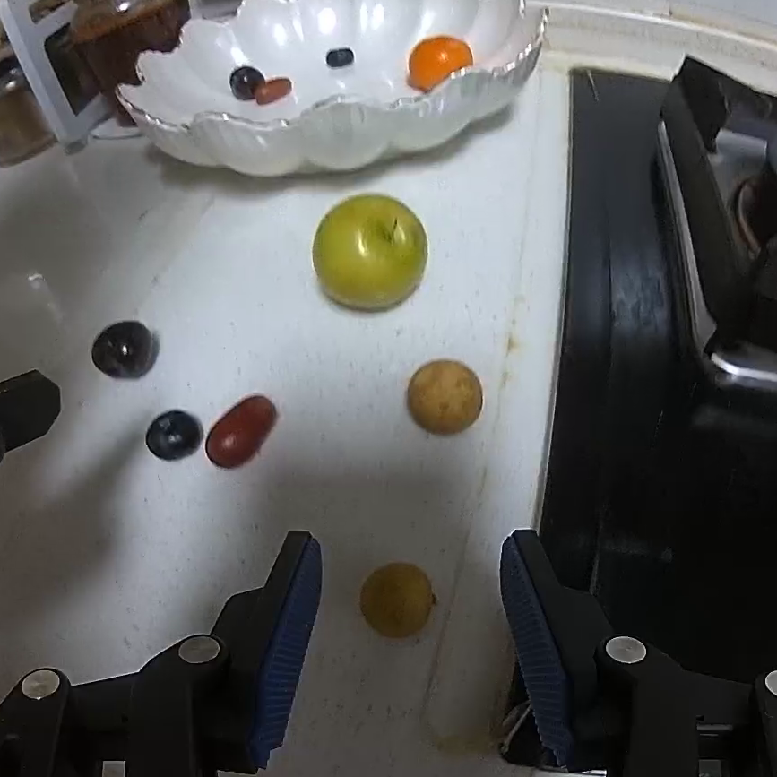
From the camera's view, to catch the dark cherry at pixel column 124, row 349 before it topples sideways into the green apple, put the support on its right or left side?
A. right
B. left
A
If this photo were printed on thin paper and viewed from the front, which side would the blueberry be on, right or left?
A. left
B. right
A
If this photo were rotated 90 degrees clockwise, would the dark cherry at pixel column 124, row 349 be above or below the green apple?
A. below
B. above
B
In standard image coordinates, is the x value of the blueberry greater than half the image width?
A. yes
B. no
B
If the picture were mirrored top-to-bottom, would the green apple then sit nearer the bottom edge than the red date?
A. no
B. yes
B
